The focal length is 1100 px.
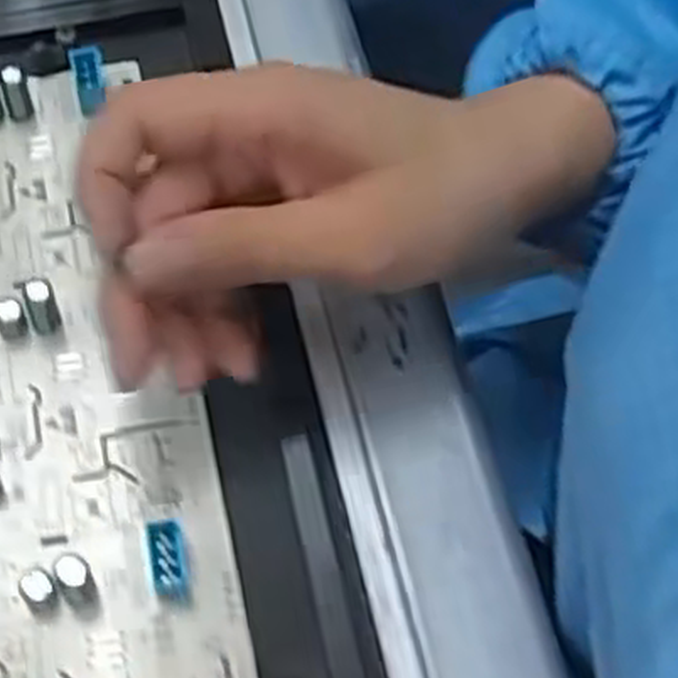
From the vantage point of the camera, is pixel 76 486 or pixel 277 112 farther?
pixel 76 486

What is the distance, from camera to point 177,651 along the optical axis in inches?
12.41

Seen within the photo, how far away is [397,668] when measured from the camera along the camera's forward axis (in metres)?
0.320

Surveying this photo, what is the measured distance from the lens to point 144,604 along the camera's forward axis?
31.9cm

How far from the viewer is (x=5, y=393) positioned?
0.342 metres

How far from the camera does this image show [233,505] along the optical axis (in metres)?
0.336

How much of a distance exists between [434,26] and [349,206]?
436mm

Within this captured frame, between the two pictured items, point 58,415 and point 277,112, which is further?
point 58,415

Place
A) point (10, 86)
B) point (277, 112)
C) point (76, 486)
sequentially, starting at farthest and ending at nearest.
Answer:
point (10, 86) > point (76, 486) > point (277, 112)

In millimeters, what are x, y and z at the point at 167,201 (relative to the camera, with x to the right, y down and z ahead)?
(-46, -37, 294)

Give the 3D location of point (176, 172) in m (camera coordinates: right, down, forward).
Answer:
(-0.044, -0.045, 0.290)

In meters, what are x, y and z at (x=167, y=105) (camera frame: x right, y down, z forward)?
(-0.044, -0.061, 0.279)

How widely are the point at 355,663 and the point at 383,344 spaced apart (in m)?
0.096

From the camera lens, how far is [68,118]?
0.389 m

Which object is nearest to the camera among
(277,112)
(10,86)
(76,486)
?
(277,112)

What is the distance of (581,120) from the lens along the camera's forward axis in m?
0.316

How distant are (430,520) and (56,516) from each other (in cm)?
11.1

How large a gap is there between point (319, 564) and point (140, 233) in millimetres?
117

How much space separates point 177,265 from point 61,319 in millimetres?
91

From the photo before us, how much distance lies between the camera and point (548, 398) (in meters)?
0.451

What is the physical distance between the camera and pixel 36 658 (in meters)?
0.309

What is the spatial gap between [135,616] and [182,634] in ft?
0.048
